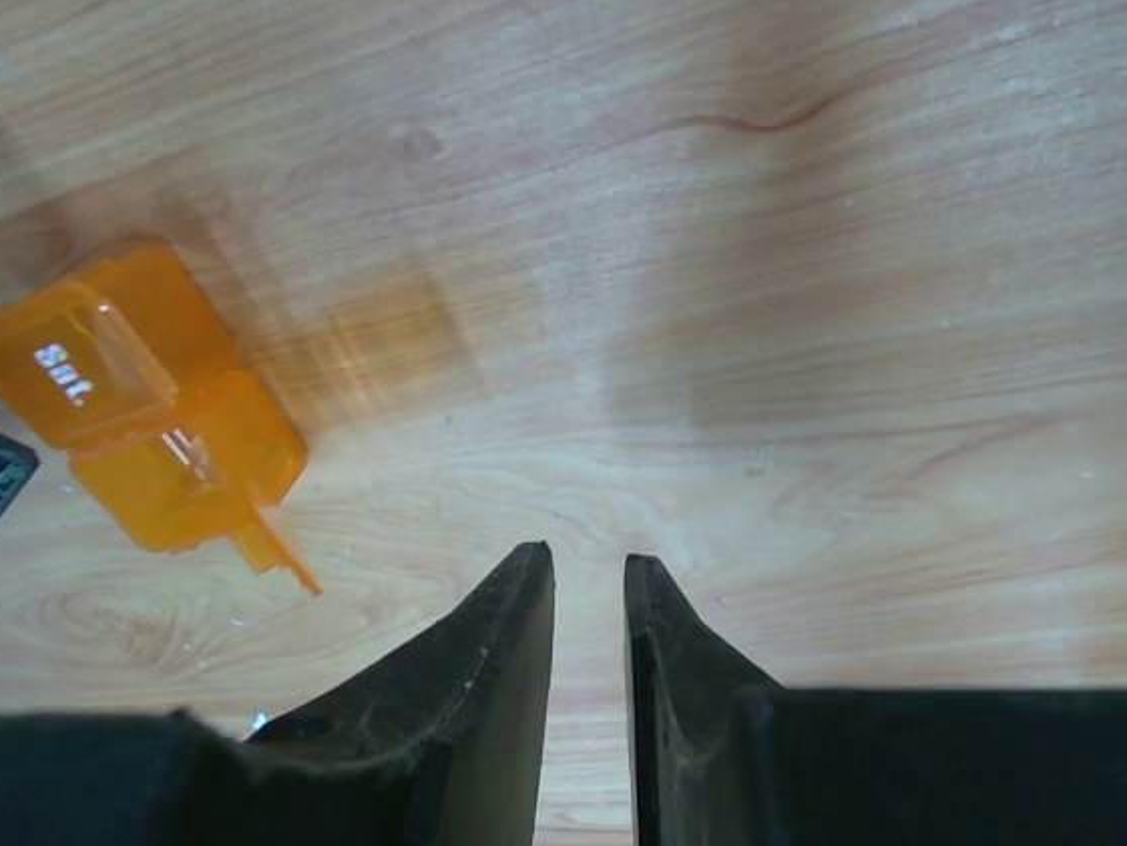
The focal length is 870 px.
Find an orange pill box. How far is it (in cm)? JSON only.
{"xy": [111, 362], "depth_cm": 15.7}
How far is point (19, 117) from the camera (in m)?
0.159
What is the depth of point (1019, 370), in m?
0.145
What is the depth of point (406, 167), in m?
0.148
